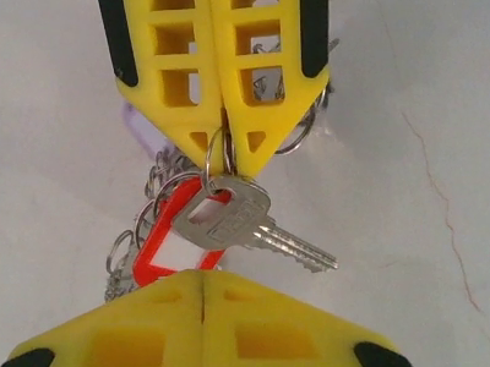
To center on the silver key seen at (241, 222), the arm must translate right.
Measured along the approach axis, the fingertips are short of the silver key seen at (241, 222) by 3.7 cm.
